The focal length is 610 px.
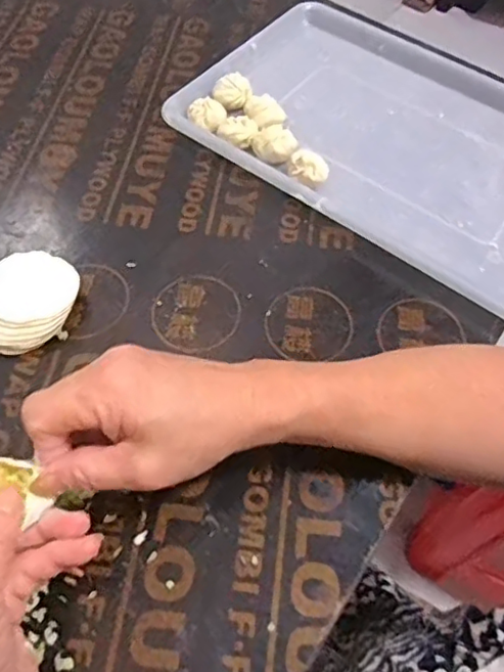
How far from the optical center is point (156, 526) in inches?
15.00

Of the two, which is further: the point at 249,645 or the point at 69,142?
the point at 69,142

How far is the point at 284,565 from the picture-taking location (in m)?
0.370

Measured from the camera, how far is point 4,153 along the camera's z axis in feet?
1.700

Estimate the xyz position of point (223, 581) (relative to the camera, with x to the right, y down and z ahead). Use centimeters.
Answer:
(-1.4, 13.3, 36.7)

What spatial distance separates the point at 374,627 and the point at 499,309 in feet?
1.022

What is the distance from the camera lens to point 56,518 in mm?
342

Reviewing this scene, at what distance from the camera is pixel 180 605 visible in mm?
361

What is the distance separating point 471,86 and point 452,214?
0.513ft

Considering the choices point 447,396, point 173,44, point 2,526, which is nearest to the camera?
point 2,526

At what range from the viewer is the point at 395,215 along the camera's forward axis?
480mm

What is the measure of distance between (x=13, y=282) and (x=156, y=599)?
0.220 metres

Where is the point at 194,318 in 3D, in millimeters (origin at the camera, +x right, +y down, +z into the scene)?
(-40, -15, 444)

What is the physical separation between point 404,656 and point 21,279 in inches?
12.67

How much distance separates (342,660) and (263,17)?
0.620m

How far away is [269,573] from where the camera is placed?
36.8 cm

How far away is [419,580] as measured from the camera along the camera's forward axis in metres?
1.060

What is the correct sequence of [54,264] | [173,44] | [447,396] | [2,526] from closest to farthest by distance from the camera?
[2,526] → [447,396] → [54,264] → [173,44]

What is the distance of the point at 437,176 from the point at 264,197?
15.2 cm

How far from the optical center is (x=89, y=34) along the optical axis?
1.955 feet

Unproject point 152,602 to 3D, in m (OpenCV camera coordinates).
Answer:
(-0.052, 0.140, 0.362)

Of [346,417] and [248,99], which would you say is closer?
[346,417]

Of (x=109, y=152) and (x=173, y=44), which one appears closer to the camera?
(x=109, y=152)
